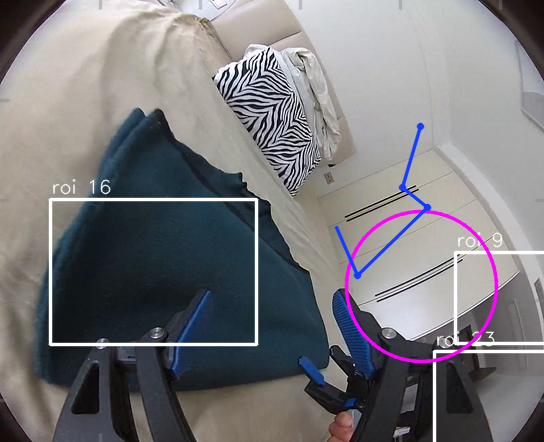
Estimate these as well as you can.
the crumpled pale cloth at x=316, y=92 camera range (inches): 31
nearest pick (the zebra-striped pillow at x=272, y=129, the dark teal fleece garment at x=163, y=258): dark teal fleece garment
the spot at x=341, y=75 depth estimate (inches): 52
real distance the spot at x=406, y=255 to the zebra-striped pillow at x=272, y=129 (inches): 74
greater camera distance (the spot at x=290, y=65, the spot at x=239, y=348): spot at x=290, y=65
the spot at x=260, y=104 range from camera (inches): 24
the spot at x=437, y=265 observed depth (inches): 62
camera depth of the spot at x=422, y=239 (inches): 70
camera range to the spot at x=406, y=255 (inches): 72
